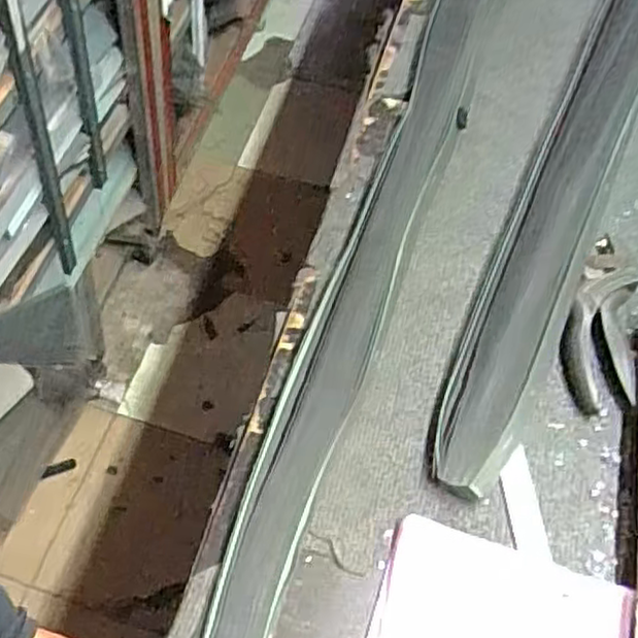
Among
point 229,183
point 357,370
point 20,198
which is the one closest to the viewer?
point 357,370

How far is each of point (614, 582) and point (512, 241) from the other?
311 mm

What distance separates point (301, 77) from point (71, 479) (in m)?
1.361

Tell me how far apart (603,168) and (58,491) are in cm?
116.5

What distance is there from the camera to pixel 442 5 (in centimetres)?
92.2

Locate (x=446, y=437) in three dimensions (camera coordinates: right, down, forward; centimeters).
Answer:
(9.5, 9.2, 57.6)

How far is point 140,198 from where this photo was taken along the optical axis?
156.9cm

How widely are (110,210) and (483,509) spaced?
1.270 metres

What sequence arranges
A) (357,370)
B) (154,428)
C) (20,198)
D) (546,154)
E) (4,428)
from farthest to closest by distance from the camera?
(154,428) → (4,428) → (20,198) → (546,154) → (357,370)

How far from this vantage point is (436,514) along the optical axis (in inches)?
21.77

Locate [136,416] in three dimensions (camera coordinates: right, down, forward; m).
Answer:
(-0.412, 0.221, 1.605)

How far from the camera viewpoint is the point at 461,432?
0.578m

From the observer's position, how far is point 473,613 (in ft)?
1.696

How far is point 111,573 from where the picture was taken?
1.404 metres

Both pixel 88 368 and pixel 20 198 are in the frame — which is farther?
pixel 88 368

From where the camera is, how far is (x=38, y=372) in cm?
135.8

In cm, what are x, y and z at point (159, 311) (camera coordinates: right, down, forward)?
(-40.0, -1.6, 179.0)

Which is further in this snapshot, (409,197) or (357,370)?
(409,197)

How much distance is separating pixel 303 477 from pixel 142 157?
3.553 feet

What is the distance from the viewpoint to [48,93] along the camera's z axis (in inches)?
41.38

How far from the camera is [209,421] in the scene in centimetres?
163.3

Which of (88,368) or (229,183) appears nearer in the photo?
(88,368)

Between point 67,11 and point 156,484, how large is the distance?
94.1 cm
